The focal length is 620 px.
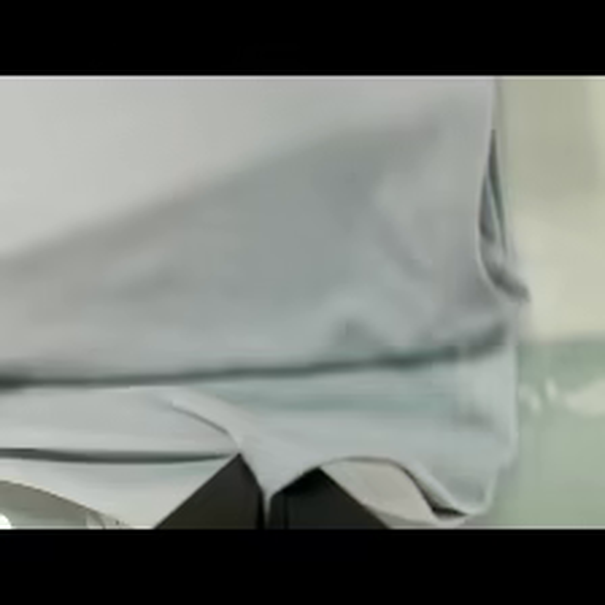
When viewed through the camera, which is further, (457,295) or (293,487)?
(457,295)

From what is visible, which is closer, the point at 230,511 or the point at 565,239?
the point at 230,511

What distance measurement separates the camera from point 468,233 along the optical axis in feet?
0.74

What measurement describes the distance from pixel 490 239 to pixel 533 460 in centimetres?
8.5

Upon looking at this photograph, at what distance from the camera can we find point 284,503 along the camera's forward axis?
0.16 m

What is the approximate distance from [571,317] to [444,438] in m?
0.07

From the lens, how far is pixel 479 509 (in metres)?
0.25

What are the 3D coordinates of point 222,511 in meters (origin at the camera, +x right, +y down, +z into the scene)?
(-0.009, 0.039, 0.139)

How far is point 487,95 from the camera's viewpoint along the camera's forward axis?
8.31 inches

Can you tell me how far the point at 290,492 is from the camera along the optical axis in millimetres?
154

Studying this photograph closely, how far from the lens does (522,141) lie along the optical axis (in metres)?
0.21

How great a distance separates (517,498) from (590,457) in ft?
0.11

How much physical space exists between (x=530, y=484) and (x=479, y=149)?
0.414 feet

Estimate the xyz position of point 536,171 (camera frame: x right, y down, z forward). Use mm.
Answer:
(92, -55, 208)

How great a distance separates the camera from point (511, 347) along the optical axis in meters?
0.23

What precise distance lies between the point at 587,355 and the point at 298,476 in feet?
0.39

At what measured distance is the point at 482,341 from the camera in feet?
0.77

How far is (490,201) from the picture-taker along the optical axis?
0.719 ft

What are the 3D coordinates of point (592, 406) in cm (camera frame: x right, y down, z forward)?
(11.5, 2.5, 21.7)

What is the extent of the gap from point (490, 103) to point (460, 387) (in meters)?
0.10

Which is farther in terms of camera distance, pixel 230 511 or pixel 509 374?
pixel 509 374
